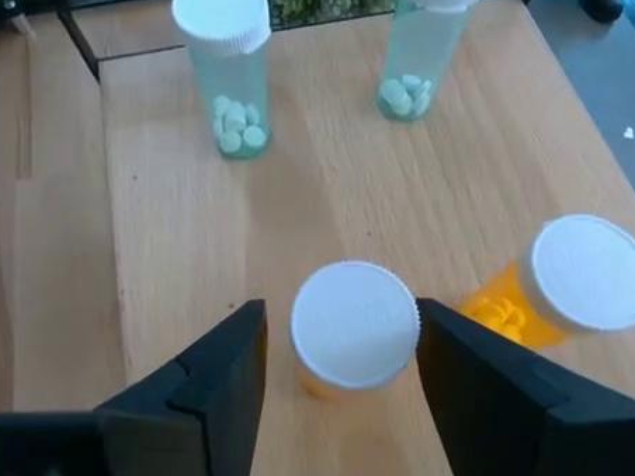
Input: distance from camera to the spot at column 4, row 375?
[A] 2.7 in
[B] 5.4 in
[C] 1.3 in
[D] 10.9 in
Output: [D]
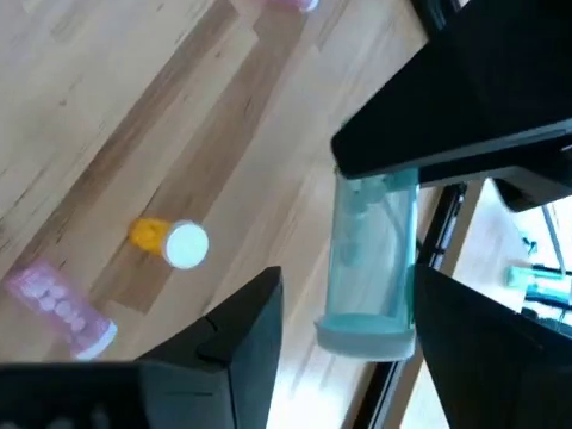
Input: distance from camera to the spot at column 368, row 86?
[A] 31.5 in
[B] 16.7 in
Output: [B]
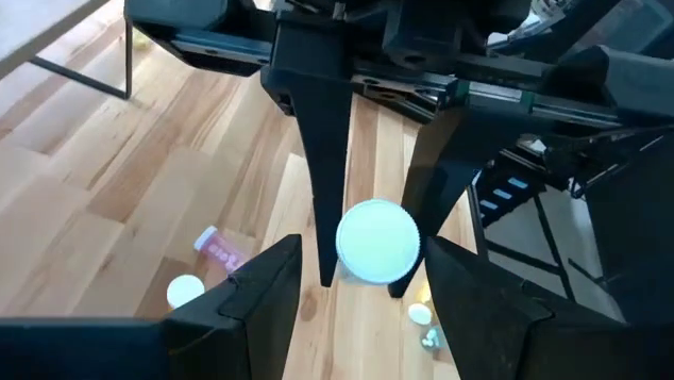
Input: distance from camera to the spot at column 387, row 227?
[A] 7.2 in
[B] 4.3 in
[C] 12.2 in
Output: [B]
